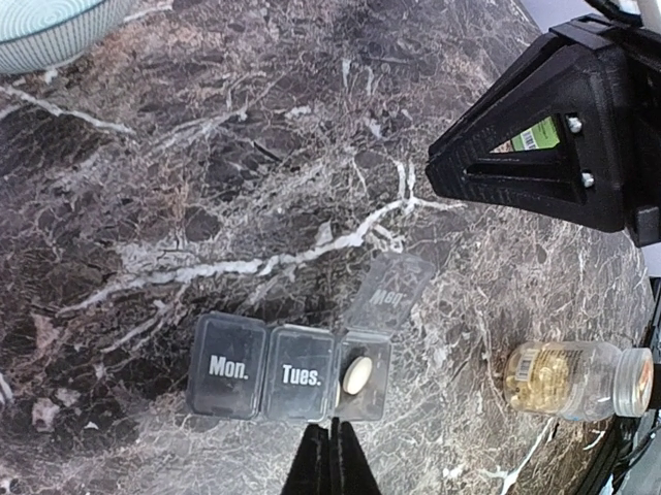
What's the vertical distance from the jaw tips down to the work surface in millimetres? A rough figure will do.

Roughly 63 mm

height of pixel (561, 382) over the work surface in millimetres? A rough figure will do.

Roughly 47 mm

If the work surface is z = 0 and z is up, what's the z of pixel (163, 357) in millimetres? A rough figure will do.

Roughly 0 mm

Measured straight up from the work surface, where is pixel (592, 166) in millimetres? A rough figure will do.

Roughly 111 mm

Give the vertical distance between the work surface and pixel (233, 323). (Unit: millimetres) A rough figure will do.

Roughly 23 mm

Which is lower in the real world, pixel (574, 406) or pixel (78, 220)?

Pixel (78, 220)

